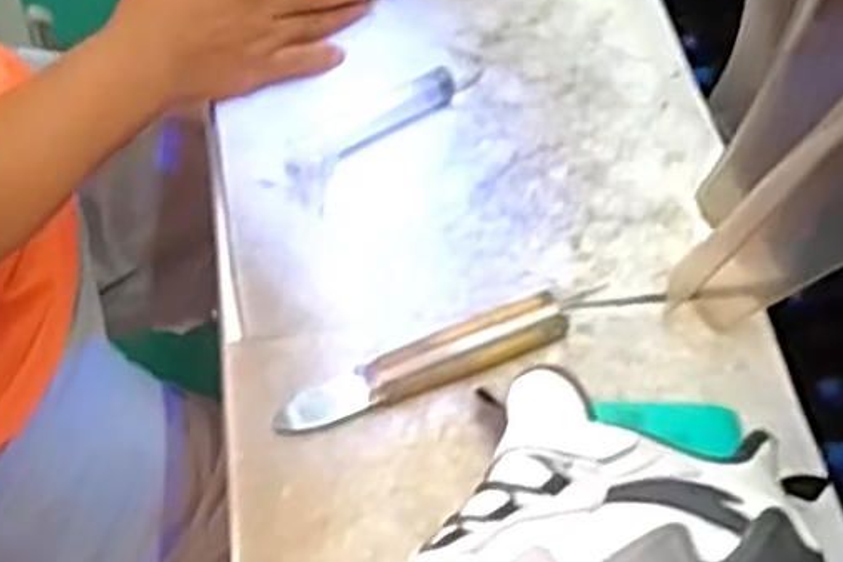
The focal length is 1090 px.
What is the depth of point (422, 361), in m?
0.572
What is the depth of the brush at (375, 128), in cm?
67.0
